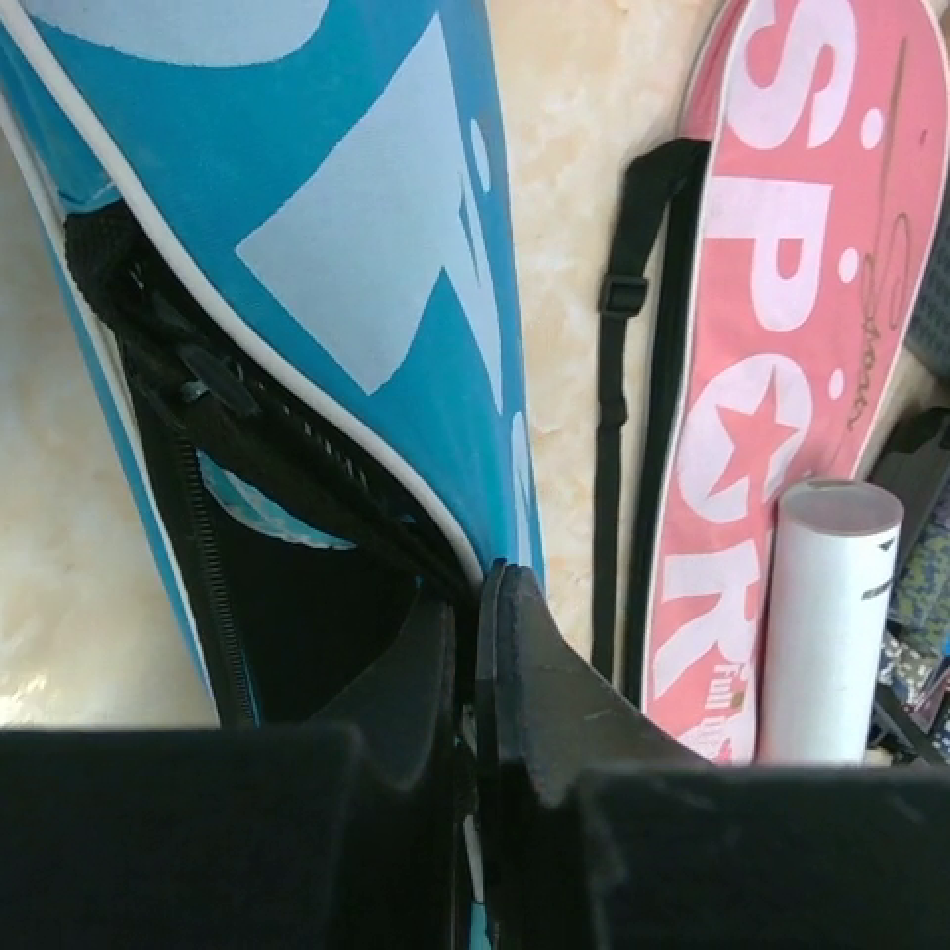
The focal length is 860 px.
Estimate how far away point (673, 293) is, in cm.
40.8
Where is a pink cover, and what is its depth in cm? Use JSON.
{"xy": [818, 103], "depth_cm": 42.1}
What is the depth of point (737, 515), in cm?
46.3
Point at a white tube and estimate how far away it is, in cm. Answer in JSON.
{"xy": [840, 515], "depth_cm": 47.2}
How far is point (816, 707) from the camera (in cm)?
51.1
